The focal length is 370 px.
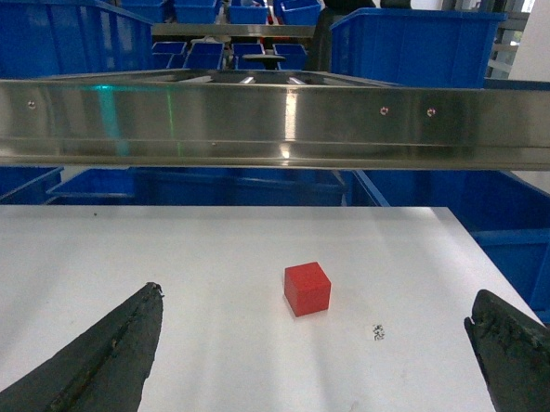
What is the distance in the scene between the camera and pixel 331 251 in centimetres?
45.3

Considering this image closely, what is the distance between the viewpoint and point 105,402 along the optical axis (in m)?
0.075

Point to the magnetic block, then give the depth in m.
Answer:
[307,289], 0.350 m

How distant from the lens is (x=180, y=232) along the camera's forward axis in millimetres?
483

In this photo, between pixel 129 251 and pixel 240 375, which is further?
pixel 129 251

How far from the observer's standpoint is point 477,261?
17.45 inches

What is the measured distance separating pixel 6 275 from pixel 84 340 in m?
0.421

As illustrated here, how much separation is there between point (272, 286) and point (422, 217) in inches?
10.34

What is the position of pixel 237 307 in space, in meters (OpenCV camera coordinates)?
(-0.037, 0.102, 0.370)

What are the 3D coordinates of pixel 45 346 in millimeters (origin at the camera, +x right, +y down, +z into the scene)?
(-204, 125, 329)

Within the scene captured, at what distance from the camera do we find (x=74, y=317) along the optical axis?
358 mm

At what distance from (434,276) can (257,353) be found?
8.81 inches

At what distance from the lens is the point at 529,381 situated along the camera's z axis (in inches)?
3.00

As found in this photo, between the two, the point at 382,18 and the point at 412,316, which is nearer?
the point at 412,316

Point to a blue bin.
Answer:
(526,236)

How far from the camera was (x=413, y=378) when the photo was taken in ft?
0.992

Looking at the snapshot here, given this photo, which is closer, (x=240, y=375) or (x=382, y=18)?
(x=240, y=375)

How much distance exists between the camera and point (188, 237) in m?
0.475

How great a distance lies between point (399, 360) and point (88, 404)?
0.991ft
